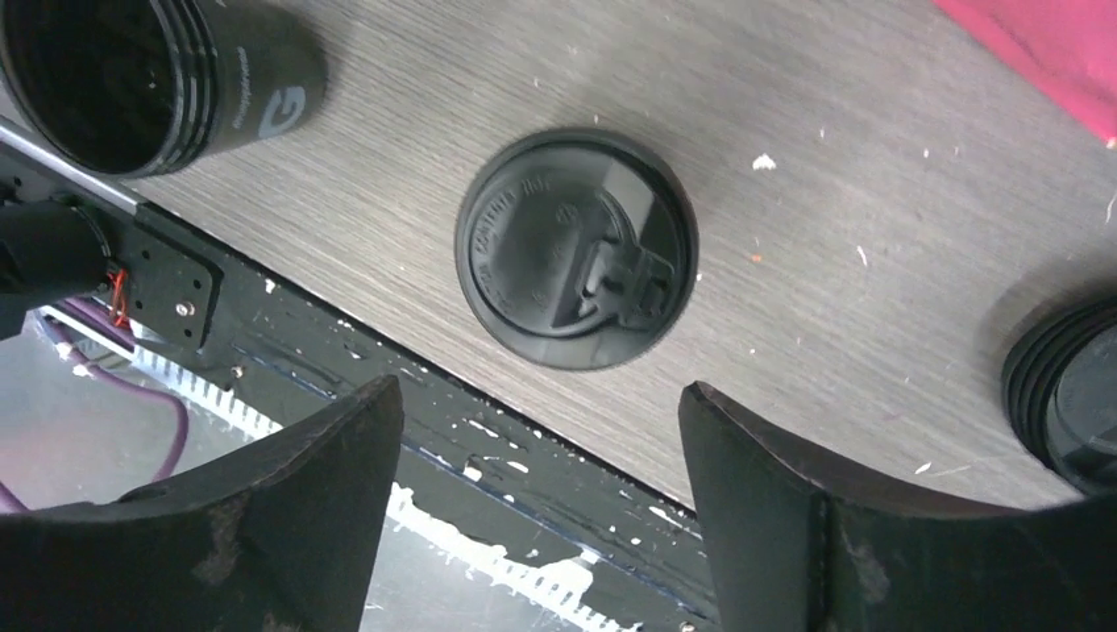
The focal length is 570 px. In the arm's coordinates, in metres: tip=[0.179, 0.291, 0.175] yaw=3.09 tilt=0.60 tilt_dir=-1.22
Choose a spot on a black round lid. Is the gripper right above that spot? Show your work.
Black round lid: at (576, 246)
Where the gripper would land: (584, 324)
Gap right in the picture ≈ -0.003 m
Gap up in the picture ≈ 0.027 m
Picture right, in the arm's axes = (cos(yaw), sin(yaw)) = (cos(3.09), sin(3.09)) = (-0.999, 0.052)
Picture up, in the arm's axes = (-sin(yaw), cos(yaw)) = (-0.052, -0.999)
Move = gap right * picture right + gap up * picture up = -0.003 * (-0.999, 0.052) + 0.027 * (-0.052, -0.999) = (0.002, -0.027) m
Target = tip + move = (0.179, 0.291) + (0.002, -0.027) = (0.181, 0.264) m
Distance to move = sqrt(0.002^2 + (-0.027)^2) = 0.027 m
Lined up (within 0.02 m)? 0.027 >= 0.02, so no
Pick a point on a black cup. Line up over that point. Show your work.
Black cup: at (153, 82)
Where the gripper would land: (584, 324)
Gap right in the picture ≈ -0.215 m
Gap up in the picture ≈ 0.088 m
Picture right, in the arm's axes = (cos(yaw), sin(yaw)) = (cos(3.09), sin(3.09)) = (-0.999, 0.052)
Picture up, in the arm's axes = (-sin(yaw), cos(yaw)) = (-0.052, -0.999)
Move = gap right * picture right + gap up * picture up = -0.215 * (-0.999, 0.052) + 0.088 * (-0.052, -0.999) = (0.210, -0.099) m
Target = tip + move = (0.179, 0.291) + (0.210, -0.099) = (0.389, 0.192) m
Distance to move = sqrt(0.210^2 + (-0.099)^2) = 0.232 m
Lined up to begin with (within 0.02 m)? 0.232 >= 0.02, so no
